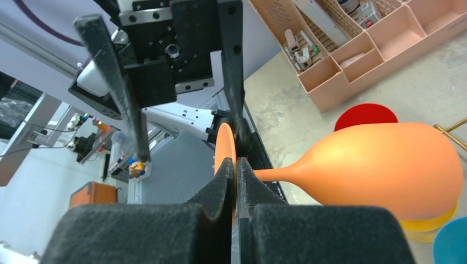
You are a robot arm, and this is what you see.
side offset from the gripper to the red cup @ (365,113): Right: 0.19 meters
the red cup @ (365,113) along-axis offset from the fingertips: 0.17 meters
